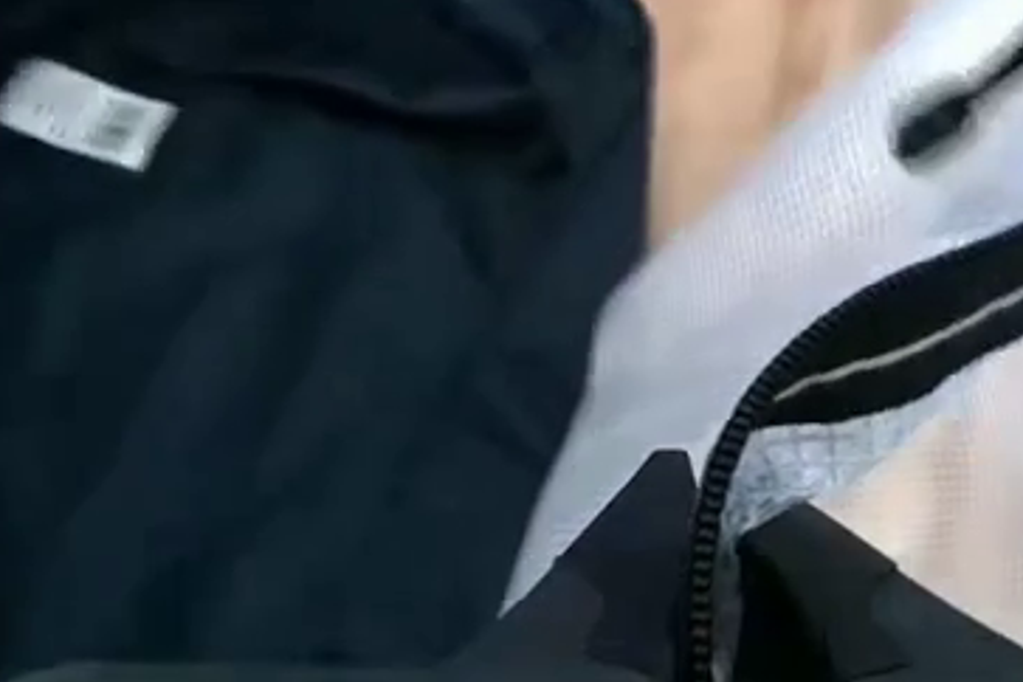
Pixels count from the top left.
Prompt: will need to grip the white label located at (97, 119), how wide is it
Response: 31 millimetres.

Prompt: What length does the white label located at (97, 119) have?
Response: 63 millimetres.

Prompt: From where this photo was taken, how far away is the white label located at (97, 119)?
Response: 358 millimetres.

